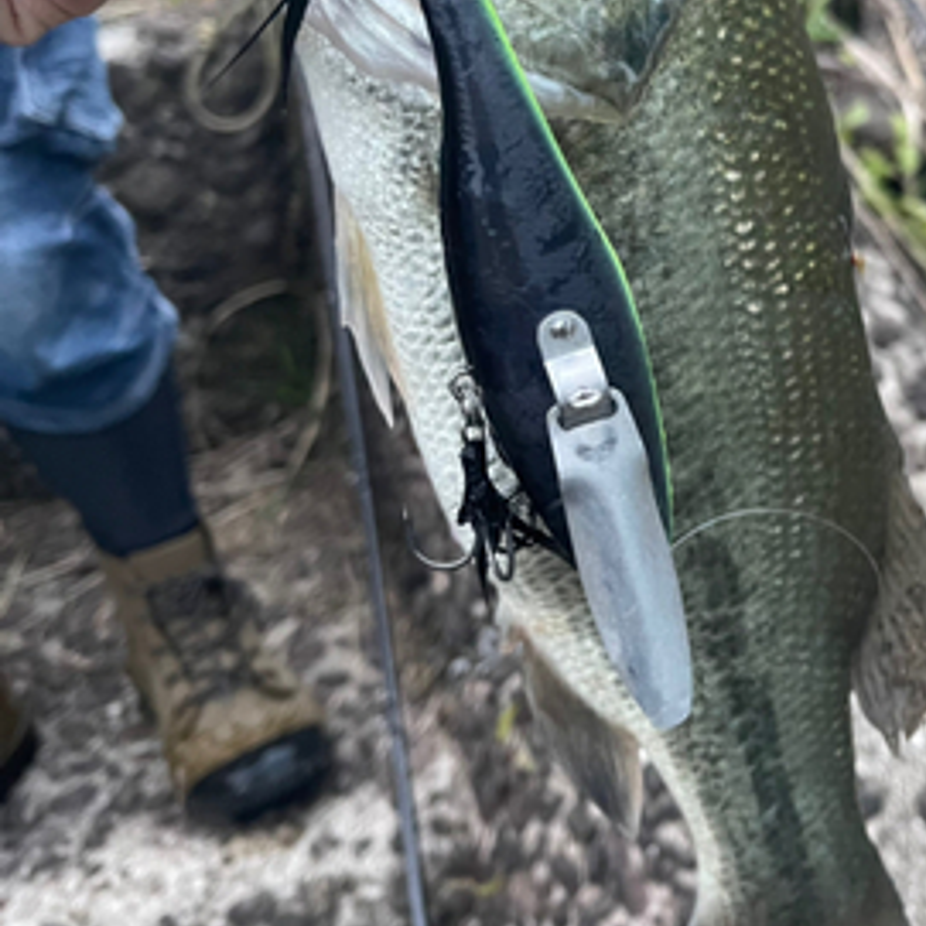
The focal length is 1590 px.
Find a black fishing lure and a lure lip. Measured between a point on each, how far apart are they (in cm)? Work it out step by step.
Black fishing lure: pixel (493, 220), depth ≈ 25.2 cm
Lure lip: pixel (616, 524), depth ≈ 24.2 cm
Offset in the image plane ≈ 5.1 cm
Depth offset = 25.2 − 24.2 = 1.0 cm
Straight-line distance = √(offset in the image plane² + depth offset²) = √(5.1² + 1.0²) = 5.2 cm
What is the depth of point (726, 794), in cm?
36.3
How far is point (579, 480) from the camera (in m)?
0.240
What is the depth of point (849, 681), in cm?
36.6
